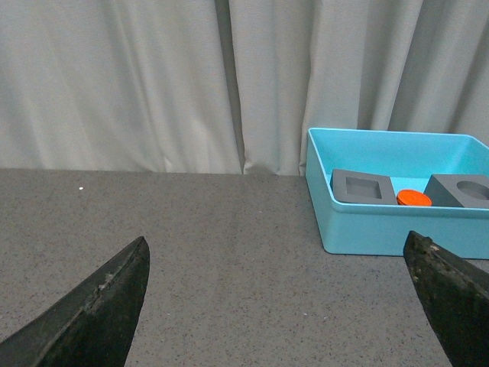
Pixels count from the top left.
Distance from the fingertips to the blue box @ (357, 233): 36.0 centimeters.
